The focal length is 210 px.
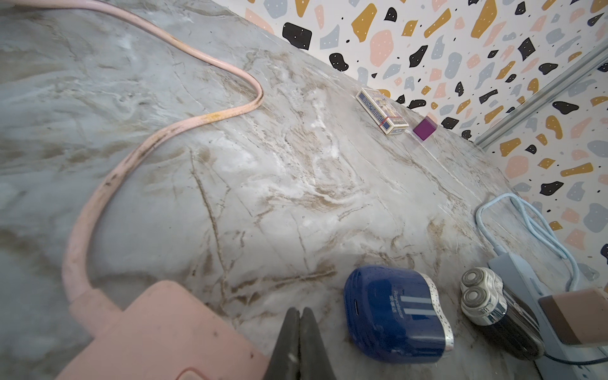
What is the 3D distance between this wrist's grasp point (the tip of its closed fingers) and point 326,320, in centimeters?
4.9

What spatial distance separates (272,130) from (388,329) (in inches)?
6.99

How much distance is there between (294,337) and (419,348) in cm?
9.5

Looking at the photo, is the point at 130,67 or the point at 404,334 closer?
the point at 404,334

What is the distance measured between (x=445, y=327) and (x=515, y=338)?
111 mm

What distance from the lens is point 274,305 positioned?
12.6cm

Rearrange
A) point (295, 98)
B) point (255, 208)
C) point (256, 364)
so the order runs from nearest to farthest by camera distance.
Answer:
1. point (256, 364)
2. point (255, 208)
3. point (295, 98)

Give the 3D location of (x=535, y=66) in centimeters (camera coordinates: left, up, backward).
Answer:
(-57.2, 30.0, -51.8)

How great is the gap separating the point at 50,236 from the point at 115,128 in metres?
0.071

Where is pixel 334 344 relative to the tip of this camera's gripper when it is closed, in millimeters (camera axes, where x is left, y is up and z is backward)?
(-21, -34, -35)

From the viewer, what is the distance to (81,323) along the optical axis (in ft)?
0.275

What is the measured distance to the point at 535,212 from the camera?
19.45 inches

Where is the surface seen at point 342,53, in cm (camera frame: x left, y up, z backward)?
(-8.7, 27.6, -43.4)

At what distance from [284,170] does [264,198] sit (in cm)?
3.7

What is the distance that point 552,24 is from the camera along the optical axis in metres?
0.451

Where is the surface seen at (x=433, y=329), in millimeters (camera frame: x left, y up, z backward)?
(-82, -75, -130)

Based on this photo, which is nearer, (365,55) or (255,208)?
(255,208)

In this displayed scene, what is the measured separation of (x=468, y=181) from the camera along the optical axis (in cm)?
42.3

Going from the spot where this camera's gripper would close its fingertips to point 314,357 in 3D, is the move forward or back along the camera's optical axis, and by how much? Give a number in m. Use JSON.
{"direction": "back", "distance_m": 0.030}

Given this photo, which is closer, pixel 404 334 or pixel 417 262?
pixel 404 334

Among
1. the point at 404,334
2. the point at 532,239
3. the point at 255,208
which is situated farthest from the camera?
the point at 532,239

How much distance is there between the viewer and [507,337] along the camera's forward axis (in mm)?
183

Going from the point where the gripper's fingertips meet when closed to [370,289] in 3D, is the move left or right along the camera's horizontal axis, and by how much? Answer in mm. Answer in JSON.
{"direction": "right", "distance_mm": 43}

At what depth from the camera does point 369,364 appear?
0.134m

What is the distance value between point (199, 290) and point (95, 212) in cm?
6.4

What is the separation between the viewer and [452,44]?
45.3 cm

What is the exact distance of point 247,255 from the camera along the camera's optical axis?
0.134m
